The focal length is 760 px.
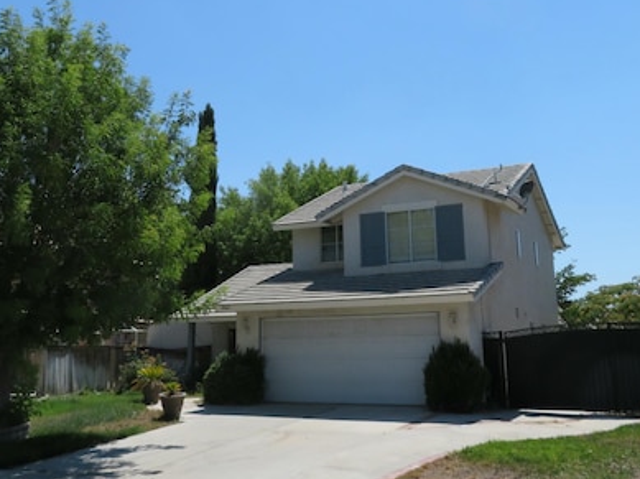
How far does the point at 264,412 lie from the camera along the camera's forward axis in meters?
18.9

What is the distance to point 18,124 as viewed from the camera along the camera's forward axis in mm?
11723

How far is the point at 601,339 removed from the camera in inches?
706

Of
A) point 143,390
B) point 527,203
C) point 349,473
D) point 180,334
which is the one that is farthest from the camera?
point 180,334

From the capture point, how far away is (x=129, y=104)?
44.1 feet

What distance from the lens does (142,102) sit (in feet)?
45.8

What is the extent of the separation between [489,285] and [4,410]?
11.6 meters

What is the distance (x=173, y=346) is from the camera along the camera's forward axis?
30.3 m

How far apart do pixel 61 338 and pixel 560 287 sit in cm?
3628

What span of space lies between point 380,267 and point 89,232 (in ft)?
36.1

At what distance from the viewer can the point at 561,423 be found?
16.3m

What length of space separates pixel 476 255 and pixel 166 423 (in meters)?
9.23

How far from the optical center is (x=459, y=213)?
2090 cm

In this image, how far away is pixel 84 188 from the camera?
12.3 metres

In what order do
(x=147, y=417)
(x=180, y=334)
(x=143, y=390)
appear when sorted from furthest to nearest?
1. (x=180, y=334)
2. (x=143, y=390)
3. (x=147, y=417)

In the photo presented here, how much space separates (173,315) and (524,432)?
714cm

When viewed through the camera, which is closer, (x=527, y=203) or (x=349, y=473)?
(x=349, y=473)

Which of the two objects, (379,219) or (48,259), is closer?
(48,259)

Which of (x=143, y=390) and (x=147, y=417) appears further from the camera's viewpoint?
(x=143, y=390)

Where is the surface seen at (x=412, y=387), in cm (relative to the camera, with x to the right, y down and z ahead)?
(231, 372, 1954)

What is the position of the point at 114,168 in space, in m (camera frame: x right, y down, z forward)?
(-3.34, -1.15, 12.15)

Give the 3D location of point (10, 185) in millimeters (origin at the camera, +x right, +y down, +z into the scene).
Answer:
(-4766, -834, 11475)

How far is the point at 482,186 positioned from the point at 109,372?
520 inches
